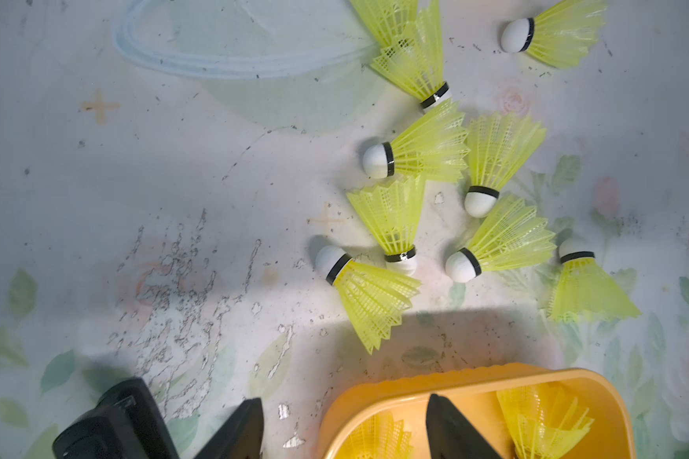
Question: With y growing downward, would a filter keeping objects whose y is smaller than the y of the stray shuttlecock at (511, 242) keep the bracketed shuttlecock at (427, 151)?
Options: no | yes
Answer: yes

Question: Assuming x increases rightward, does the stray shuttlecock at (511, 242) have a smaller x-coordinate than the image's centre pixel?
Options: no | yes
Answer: no

